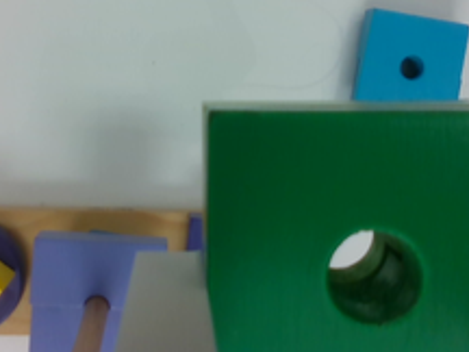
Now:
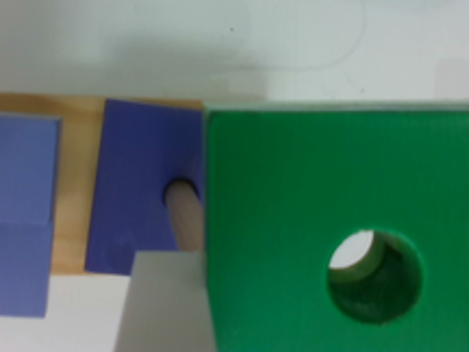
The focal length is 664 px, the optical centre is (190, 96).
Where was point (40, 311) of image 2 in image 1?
out of view
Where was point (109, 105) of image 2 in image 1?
[192, 221]
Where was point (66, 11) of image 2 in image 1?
[158, 148]
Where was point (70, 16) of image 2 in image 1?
[161, 151]
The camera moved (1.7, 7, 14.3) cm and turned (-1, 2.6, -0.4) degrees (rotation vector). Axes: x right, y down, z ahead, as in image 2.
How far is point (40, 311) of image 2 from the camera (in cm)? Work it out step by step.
Match in image 1: out of view, so can't triangulate
Depth by eye ≈ 25.7 cm
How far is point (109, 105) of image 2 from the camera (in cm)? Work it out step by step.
Match in image 1: (192, 221)
Lens distortion: small
Corrected for the turn = (192, 221) rotated by (1, -2.6, 0.4) degrees = (161, 209)
Shift in y = 209 − 105 = 104 px
Pixels from centre = 209 − 96 = 113 px
Depth = (focal length × move down − pixels from centre × move ahead) ÷ shift = (664 × 7 − 113 × 14.3) ÷ 104 = (4648 − 1615.9) ÷ 104 = 3032.1 ÷ 104 = 29.2 cm
